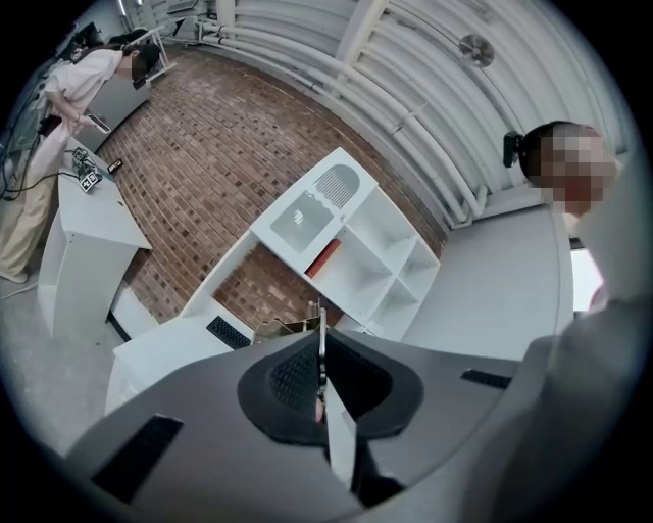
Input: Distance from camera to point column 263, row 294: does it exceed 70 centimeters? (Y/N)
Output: Y
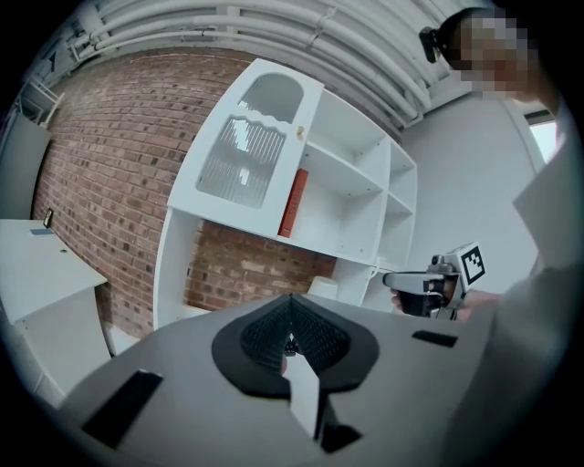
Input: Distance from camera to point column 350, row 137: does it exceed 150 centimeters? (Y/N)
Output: N
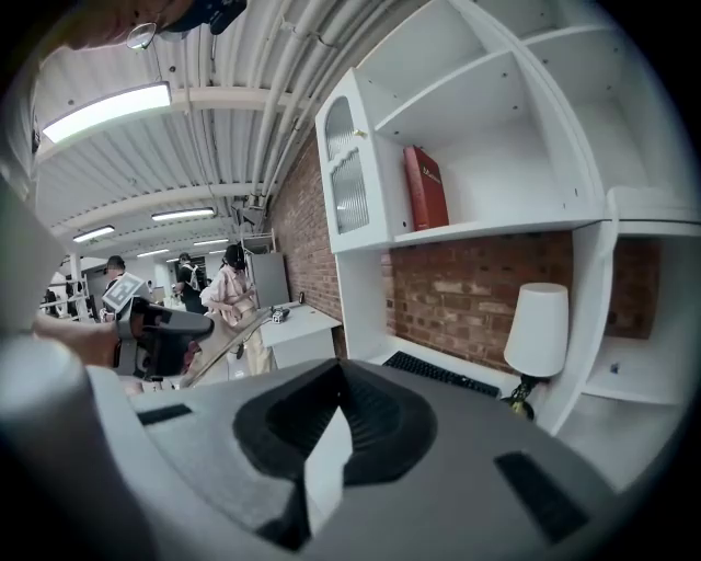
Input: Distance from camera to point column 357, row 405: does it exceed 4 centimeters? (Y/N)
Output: Y
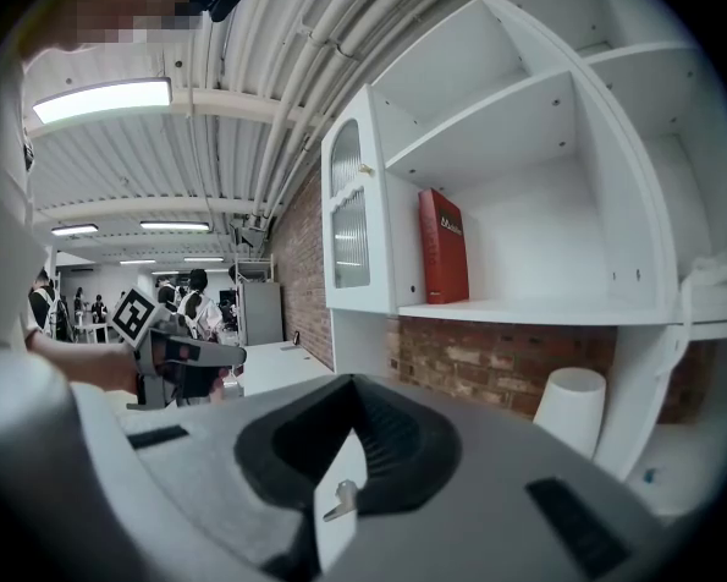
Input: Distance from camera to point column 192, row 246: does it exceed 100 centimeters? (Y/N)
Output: Y
